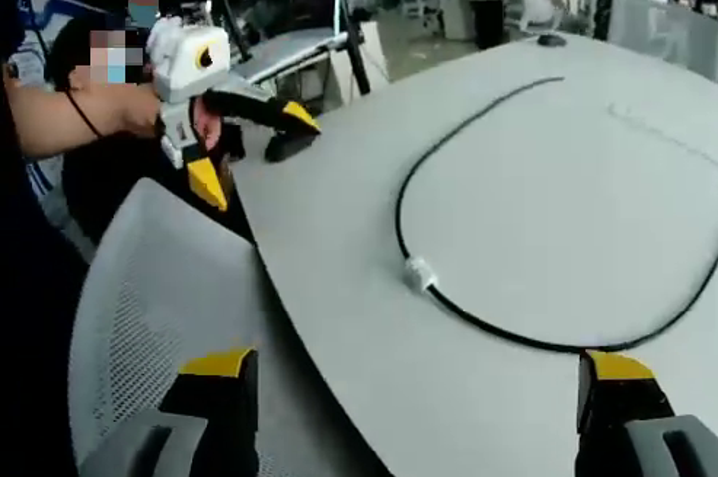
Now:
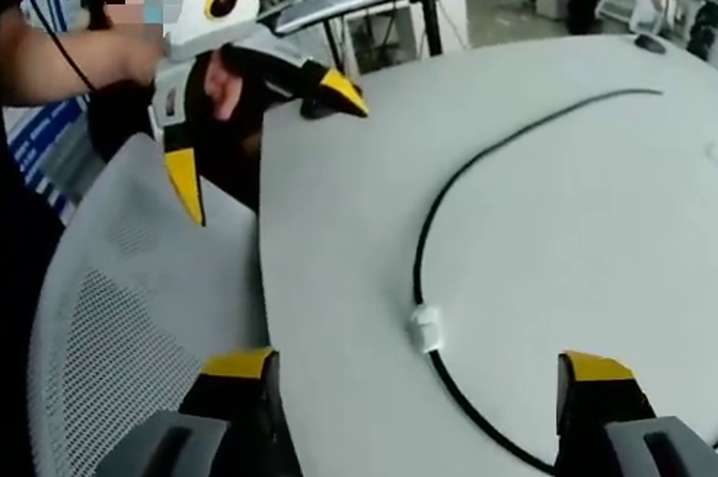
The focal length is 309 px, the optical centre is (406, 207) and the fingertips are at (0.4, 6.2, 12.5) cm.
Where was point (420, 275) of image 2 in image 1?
[403, 239]
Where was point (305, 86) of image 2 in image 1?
[271, 116]
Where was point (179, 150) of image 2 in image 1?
[200, 160]
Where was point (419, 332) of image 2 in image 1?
[415, 277]
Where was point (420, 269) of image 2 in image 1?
[401, 236]
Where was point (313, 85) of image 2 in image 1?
[278, 113]
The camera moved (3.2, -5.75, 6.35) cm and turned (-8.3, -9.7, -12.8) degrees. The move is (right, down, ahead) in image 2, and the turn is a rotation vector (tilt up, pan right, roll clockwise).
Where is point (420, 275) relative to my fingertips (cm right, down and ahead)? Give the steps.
Same point in image 1: (403, 239)
Lens distortion: small
Without the rotation = (403, 239) rotated by (8.3, 9.7, 12.8) degrees = (453, 199)
Shift in y = 199 - 275 = -76 px
Pixels from centre = 199 - 207 = -8 px
Depth = (focal length * move down - pixels from centre * move ahead) / shift = (309 * (-5.75) - (-8) * 6.35) / (-76) = (-1776.75 - (-50.8)) / (-76) = -1725.95 / (-76) = 22.7 cm
Right of the camera = (x - centre x) * depth / focal length = (420 - 406) * 22.7 / 309 = 1.0 cm
Down from the camera = (y - centre y) * depth / focal length = (275 - 207) * 22.7 / 309 = 5.0 cm
Offset = (right, down, depth) - fingertips = (1.0, 5.0, 22.7) - (0.4, 6.2, 12.5) = (0.6, -1.2, 10.2) cm
Between the fingers? no
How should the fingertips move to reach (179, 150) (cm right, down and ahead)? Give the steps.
Same point in image 1: (200, 160)
Lens distortion: too large to triangulate
Depth by eye ~ 15.6 cm
Right of the camera ~ -14.5 cm
Down from the camera ~ -3.6 cm
Offset = (right, down, depth) - fingertips = (-14.5, -3.6, 15.6) - (0.4, 6.2, 12.5) = (-14.9, -9.8, 3.1) cm
Between the fingers? no
